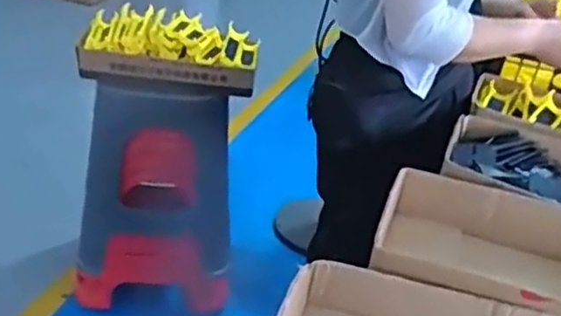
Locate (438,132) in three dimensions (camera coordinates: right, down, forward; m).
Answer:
(0.274, -0.043, 1.179)

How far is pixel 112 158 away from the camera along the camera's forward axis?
1735 mm

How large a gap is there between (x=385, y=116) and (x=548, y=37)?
28.3 cm

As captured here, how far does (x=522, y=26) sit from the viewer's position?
1104mm

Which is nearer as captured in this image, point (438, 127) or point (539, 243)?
point (539, 243)

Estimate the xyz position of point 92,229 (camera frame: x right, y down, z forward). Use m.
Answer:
(-0.534, 0.203, 1.885)

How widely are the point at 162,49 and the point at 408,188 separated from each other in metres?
0.86

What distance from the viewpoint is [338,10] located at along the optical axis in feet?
4.01

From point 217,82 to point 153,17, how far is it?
0.24 meters

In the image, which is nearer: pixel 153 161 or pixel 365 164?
pixel 365 164

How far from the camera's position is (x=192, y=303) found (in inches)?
71.03

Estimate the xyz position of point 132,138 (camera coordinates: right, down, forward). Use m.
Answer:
(-0.375, -0.048, 1.690)

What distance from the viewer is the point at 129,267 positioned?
1.78 metres

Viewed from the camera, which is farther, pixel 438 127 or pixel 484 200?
pixel 438 127

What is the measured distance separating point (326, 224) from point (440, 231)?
0.42m

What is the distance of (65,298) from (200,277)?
37.0 cm

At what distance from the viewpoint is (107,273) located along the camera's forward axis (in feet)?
5.82

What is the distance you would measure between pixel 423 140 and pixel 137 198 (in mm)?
899

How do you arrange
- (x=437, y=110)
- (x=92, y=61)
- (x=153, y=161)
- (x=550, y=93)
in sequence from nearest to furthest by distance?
(x=437, y=110), (x=550, y=93), (x=92, y=61), (x=153, y=161)

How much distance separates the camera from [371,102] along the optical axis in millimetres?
1150

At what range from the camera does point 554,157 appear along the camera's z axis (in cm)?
112.8

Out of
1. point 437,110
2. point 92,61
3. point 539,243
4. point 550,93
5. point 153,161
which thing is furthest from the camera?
point 153,161

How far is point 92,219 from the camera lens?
72.88 inches
